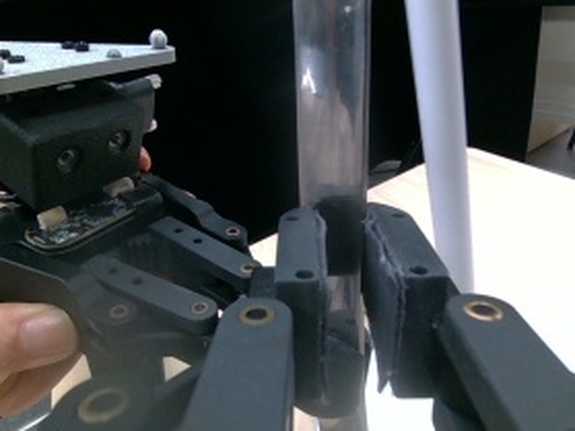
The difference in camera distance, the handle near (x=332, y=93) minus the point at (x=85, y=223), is -2.5 inches.
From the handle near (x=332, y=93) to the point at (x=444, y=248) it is 5.9 inches.
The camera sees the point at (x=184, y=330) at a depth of 5.1 inches.
